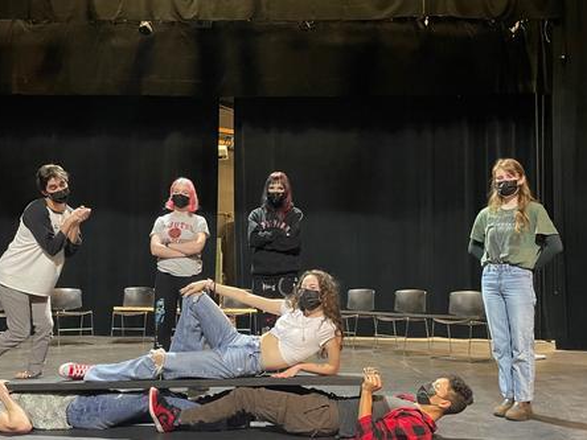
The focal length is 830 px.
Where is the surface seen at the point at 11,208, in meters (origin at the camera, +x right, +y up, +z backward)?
(-3.91, 0.16, -11.52)

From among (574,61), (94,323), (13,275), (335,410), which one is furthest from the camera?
(94,323)

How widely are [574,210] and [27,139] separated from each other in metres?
7.27

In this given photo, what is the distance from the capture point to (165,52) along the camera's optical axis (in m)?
11.1

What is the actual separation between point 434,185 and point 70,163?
5045 millimetres

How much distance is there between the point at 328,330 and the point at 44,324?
1836mm

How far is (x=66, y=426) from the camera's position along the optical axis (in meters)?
4.22

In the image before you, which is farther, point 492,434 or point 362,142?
point 362,142

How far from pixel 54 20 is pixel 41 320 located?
526 cm

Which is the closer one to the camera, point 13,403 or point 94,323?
point 13,403

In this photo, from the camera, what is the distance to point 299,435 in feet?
13.5

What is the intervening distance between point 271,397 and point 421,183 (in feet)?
25.3

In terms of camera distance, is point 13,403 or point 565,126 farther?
point 565,126

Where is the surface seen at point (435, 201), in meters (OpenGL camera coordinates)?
(1.94, 0.25, -11.44)

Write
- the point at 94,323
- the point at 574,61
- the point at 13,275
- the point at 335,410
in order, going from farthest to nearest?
1. the point at 94,323
2. the point at 574,61
3. the point at 13,275
4. the point at 335,410

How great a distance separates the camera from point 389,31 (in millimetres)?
11027

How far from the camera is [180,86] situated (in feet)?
36.3

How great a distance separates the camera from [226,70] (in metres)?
11.1

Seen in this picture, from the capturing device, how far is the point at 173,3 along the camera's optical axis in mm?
9318

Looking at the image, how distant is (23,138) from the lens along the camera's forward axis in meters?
11.6

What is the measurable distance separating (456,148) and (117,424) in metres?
8.13

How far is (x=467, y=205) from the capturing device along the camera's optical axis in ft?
37.3

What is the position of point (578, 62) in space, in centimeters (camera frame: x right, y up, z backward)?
(320, 177, -942)
